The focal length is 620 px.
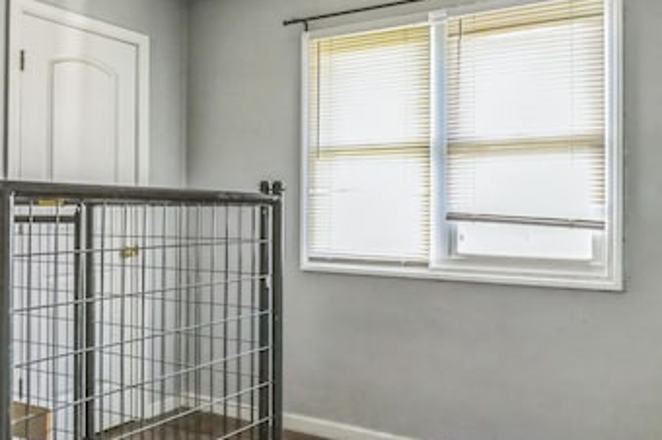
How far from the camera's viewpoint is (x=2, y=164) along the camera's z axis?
10.0ft

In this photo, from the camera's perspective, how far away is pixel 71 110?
3331mm

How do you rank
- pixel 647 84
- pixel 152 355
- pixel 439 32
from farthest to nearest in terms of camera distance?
pixel 152 355, pixel 439 32, pixel 647 84

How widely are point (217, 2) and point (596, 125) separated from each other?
239 centimetres

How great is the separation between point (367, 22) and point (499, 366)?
1.84m

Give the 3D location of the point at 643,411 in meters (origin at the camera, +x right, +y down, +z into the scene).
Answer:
(1.29, 0.79, 2.41)

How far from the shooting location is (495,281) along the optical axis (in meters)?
2.76

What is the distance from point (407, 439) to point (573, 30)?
207 cm

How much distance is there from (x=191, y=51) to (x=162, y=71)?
236 millimetres

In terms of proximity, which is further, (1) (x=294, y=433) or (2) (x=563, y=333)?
(1) (x=294, y=433)

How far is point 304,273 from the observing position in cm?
341

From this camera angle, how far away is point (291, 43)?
137 inches

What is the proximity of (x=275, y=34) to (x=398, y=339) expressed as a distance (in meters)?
1.83

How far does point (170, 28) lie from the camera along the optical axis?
3.86m

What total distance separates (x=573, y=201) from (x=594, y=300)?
1.44 ft

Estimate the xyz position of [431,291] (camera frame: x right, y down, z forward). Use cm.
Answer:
(50, 35, 297)

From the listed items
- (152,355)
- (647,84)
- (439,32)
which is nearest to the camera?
(647,84)

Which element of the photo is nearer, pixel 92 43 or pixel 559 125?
pixel 559 125

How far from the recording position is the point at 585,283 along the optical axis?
8.30 ft

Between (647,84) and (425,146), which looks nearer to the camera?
(647,84)

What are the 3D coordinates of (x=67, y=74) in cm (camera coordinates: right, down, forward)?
(-132, -73, 331)

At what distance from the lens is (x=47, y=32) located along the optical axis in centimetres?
322

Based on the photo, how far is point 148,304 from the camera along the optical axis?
3.60 metres
